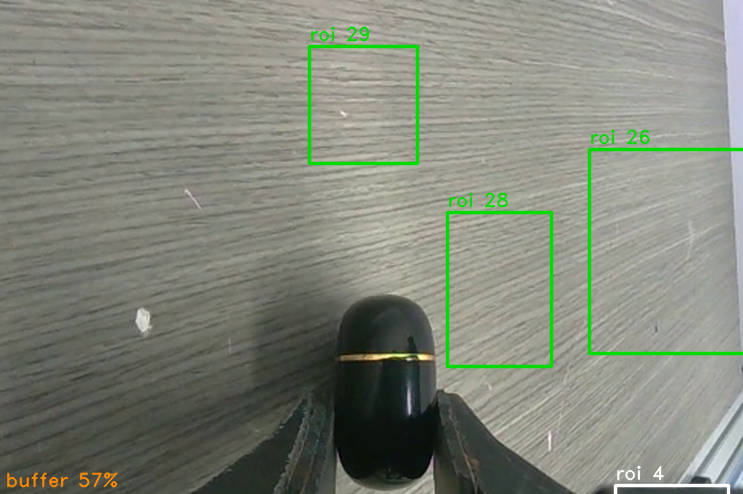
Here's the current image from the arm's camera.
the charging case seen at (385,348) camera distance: 130 mm.
